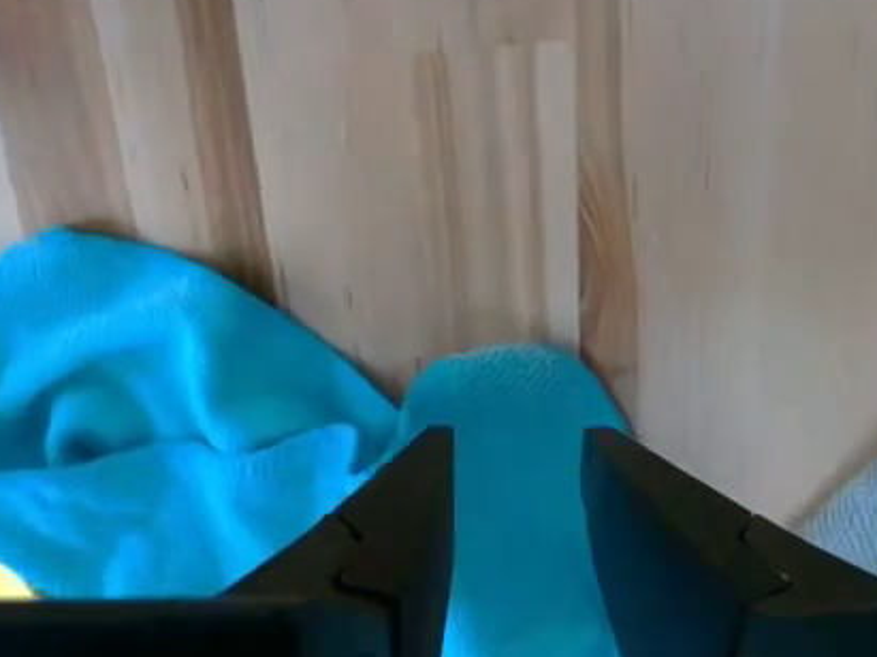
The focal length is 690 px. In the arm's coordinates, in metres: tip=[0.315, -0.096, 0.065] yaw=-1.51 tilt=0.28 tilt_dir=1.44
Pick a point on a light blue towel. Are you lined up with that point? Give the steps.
Light blue towel: pixel (103, 417)
Spot straight below the gripper: (587, 333)
Offset right in the picture ≈ -0.151 m
Offset up in the picture ≈ -0.036 m
Picture right, in the arm's axes = (cos(yaw), sin(yaw)) = (cos(-1.51), sin(-1.51)) = (0.061, -0.998)
Picture up, in the arm's axes = (-sin(yaw), cos(yaw)) = (0.998, 0.061)
Move = offset right · picture right + offset up · picture up = -0.151 · (0.061, -0.998) + (-0.036) · (0.998, 0.061) = (-0.045, 0.149) m
New position = tip + move = (0.315, -0.096) + (-0.045, 0.149) = (0.270, 0.053) m
Length of the move = √((-0.045)² + 0.149²) = 0.156 m
Lined up (within 0.02 m)? 0.156 ≥ 0.02, so no
